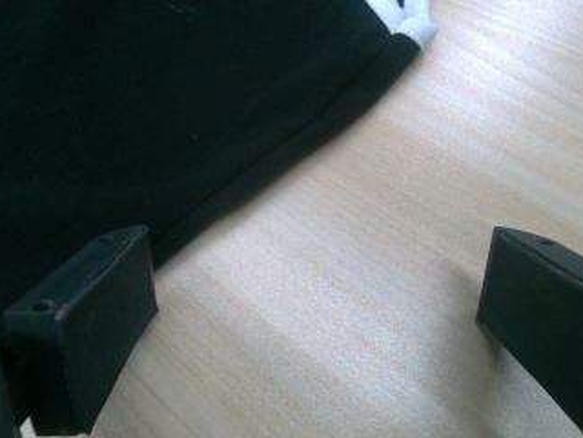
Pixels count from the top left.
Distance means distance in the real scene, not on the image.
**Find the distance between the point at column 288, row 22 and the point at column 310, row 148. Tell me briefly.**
~59 millimeters

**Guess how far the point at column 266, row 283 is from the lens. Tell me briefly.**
That's 110 millimeters.

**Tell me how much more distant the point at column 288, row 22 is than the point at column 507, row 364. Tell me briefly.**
Roughly 51 millimeters.

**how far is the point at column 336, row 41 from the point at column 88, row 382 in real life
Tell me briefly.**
Approximately 138 millimeters.

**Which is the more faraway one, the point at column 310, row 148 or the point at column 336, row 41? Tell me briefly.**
The point at column 336, row 41, I'd say.

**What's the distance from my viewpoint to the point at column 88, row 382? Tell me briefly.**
66 millimeters or so.

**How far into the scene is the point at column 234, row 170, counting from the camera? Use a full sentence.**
The camera is 124 millimeters from the point at column 234, row 170.

